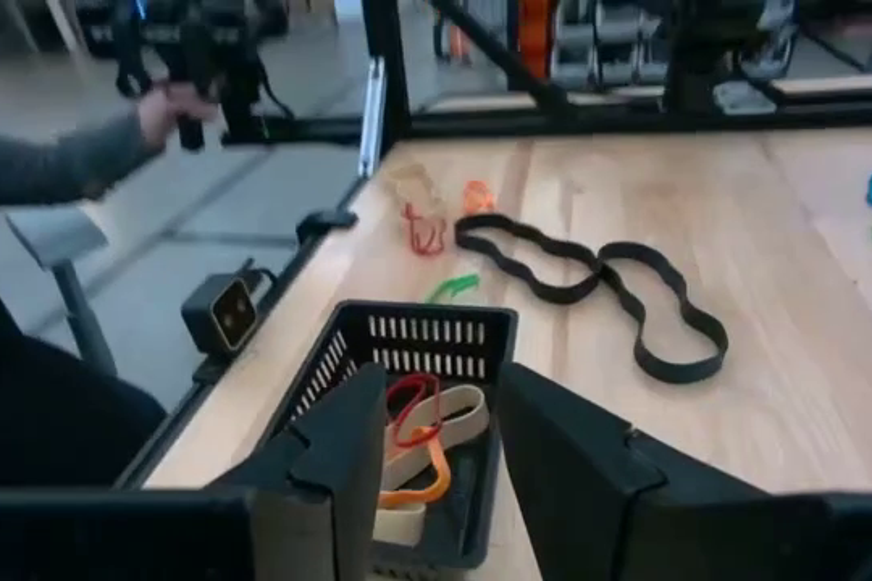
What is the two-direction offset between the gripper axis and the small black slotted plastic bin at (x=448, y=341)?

right by 0.026 metres, then down by 0.085 metres

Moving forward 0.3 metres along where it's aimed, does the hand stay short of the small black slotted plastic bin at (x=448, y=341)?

no

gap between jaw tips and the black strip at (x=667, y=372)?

0.253 metres

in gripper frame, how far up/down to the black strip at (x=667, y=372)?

down by 0.097 metres

